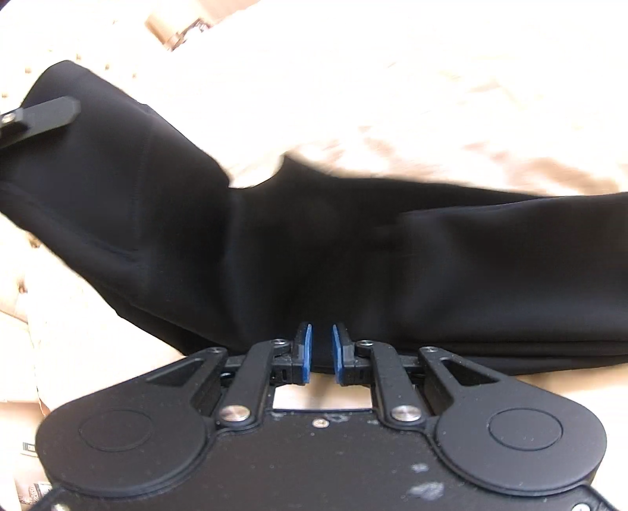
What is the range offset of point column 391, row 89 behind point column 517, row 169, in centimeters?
9.2 cm
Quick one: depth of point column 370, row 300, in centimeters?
18.6 cm
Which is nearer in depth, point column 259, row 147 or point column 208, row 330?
point column 208, row 330
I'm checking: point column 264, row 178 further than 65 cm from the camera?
no
